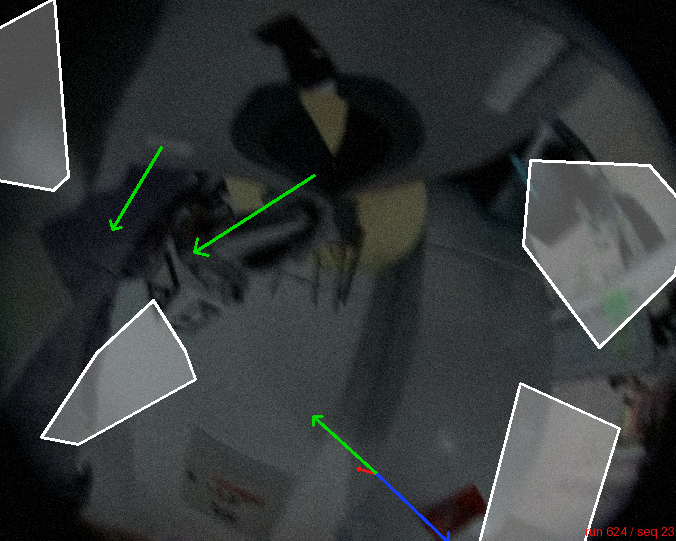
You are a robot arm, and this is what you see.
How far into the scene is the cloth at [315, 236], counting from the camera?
Approximately 13.5 centimetres.
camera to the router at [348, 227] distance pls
Approximately 37.7 centimetres.
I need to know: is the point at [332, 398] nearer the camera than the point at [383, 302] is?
Yes.
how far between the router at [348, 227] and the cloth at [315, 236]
Approximately 25.9 centimetres.
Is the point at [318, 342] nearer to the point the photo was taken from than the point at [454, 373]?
No.
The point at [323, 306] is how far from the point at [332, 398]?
Approximately 36.4 centimetres.
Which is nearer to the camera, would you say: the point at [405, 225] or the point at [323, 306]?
The point at [405, 225].
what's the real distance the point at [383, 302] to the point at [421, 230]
Approximately 39.2 centimetres.
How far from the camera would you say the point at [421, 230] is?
Approximately 46.5 centimetres.
